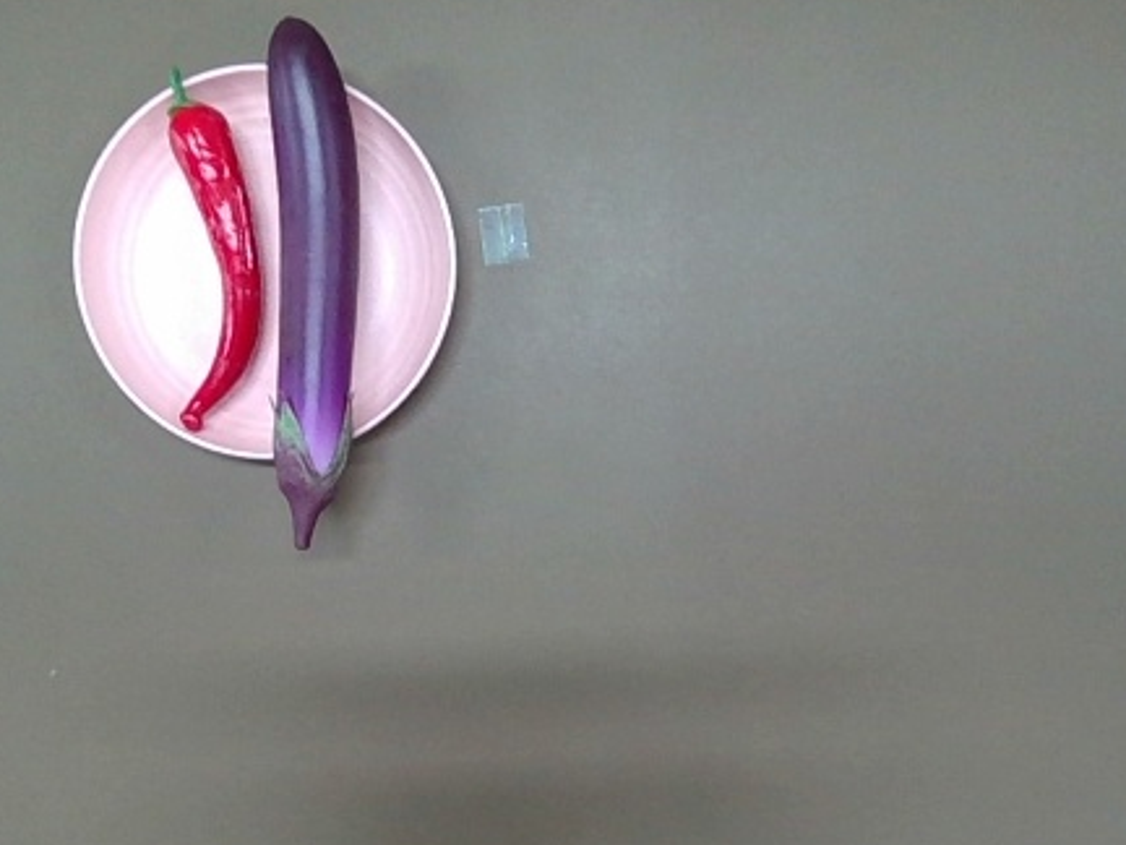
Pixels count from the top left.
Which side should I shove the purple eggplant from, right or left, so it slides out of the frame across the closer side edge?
right
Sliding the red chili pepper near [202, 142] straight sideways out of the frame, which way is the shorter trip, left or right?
left
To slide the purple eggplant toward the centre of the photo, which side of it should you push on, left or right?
left
